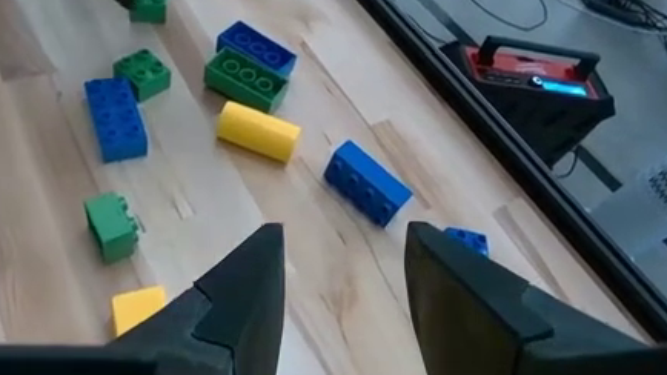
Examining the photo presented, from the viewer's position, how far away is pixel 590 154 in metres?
2.037

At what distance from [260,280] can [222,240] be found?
0.901 ft

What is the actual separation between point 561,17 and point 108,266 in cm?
279.1

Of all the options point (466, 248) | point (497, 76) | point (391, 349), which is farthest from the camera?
point (497, 76)

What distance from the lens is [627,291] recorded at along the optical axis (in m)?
0.417

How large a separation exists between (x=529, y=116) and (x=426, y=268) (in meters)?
1.466

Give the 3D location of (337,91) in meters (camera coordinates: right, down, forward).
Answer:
(0.003, -0.089, 0.458)

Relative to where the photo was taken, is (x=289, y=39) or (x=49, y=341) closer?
(x=49, y=341)

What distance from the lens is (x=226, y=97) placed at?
415mm

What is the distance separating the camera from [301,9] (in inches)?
20.05

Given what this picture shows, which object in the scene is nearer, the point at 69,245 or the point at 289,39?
the point at 69,245

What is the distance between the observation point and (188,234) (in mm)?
338

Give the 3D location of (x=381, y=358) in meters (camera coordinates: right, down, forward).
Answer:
(0.031, 0.111, 0.334)

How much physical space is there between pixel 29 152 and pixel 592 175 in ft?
6.610

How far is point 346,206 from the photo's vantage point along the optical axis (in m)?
0.391

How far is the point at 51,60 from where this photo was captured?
0.382 meters

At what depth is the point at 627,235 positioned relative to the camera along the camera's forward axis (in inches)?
57.20

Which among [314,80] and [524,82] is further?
[524,82]

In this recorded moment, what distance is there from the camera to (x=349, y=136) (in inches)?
17.02

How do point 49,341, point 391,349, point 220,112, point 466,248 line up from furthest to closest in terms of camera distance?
point 220,112 → point 391,349 → point 49,341 → point 466,248

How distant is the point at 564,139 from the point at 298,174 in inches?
54.01

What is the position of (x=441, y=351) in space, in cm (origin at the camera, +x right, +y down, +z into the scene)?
(1.8, 2.7, 8.6)

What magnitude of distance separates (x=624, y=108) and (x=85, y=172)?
247.0 centimetres
